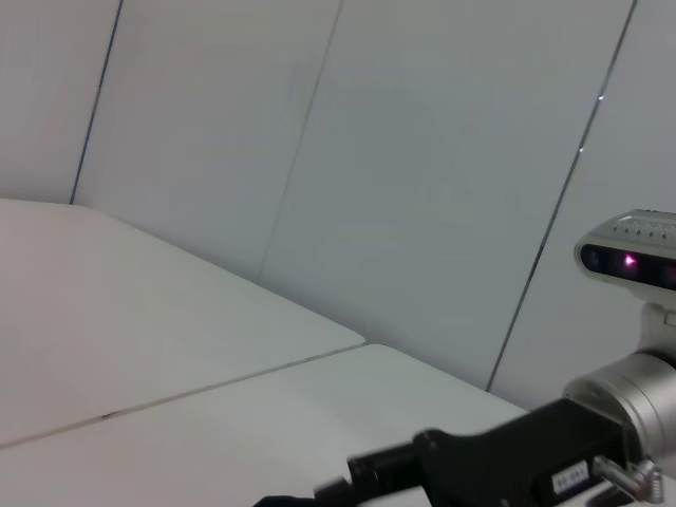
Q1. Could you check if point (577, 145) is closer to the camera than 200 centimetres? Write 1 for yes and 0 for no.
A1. 1

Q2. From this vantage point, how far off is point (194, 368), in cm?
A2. 60.8 centimetres

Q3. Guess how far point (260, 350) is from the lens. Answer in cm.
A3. 71.0 centimetres

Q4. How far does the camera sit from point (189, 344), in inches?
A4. 26.0 inches

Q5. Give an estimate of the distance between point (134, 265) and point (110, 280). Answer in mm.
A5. 94 millimetres

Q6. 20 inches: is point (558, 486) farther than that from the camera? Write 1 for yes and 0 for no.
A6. 0

